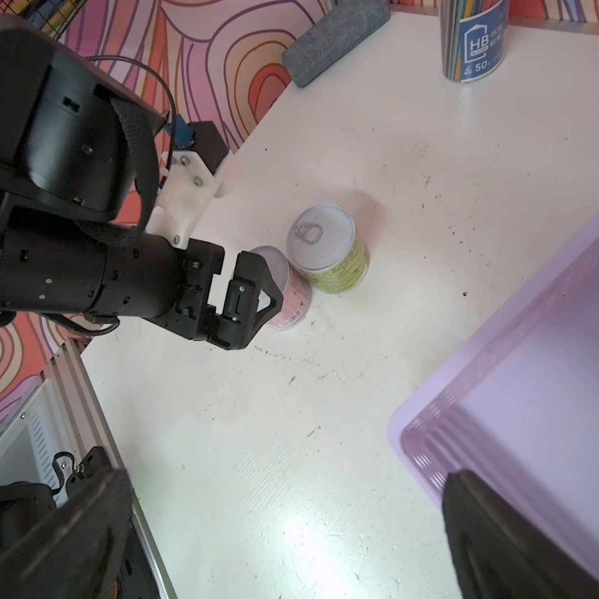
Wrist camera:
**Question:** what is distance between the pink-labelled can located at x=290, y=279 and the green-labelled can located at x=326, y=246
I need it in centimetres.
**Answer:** 5

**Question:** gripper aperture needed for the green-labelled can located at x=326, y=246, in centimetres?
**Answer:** 9

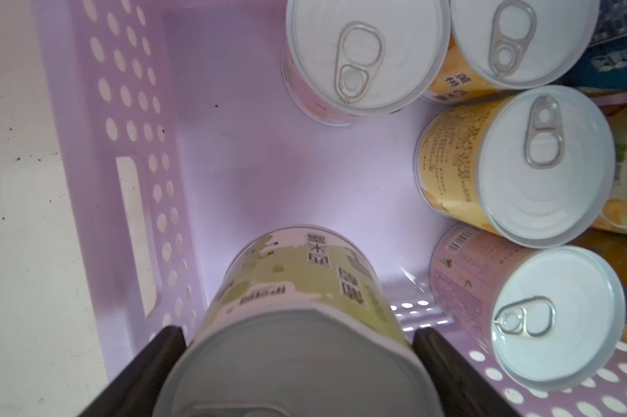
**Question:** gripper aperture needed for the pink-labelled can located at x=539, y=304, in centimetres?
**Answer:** 7

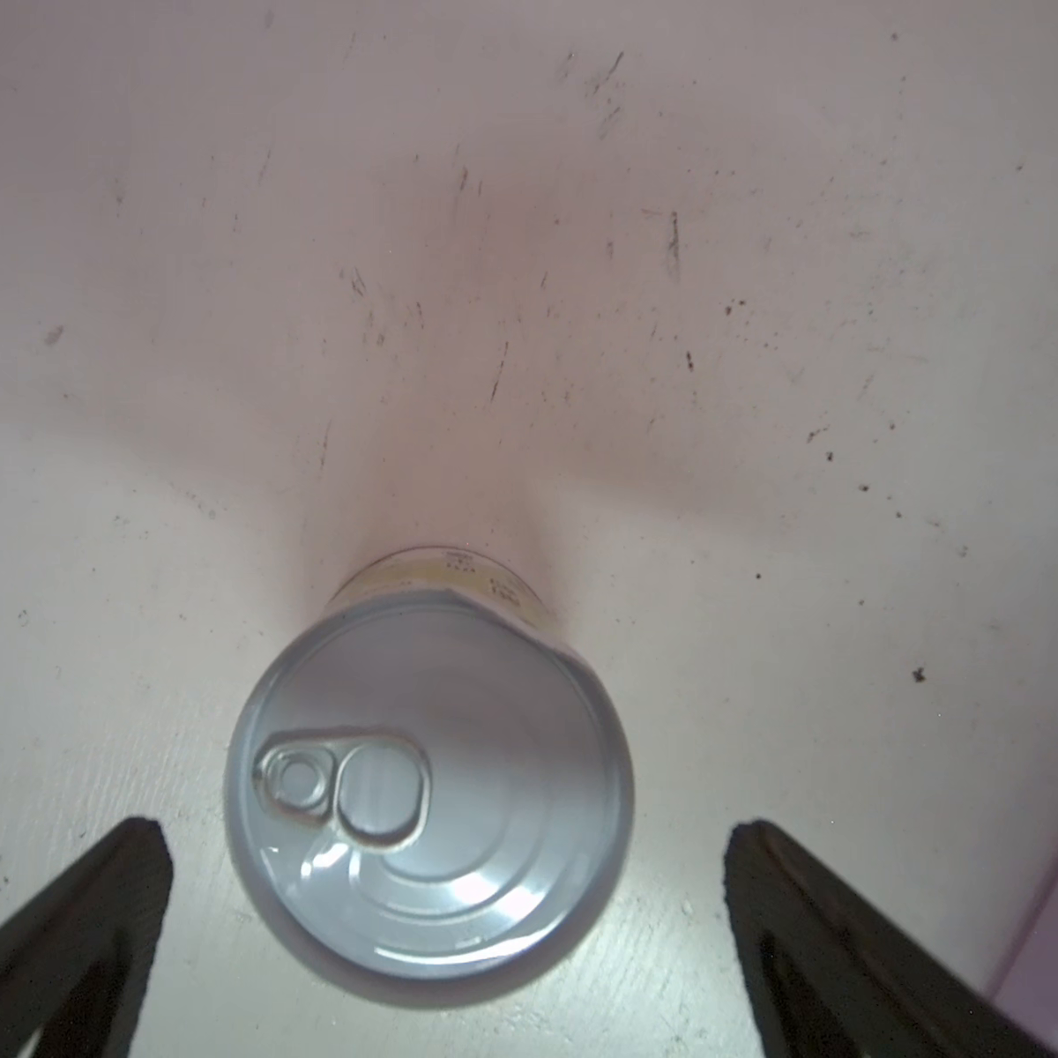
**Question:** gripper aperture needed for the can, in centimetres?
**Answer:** 8

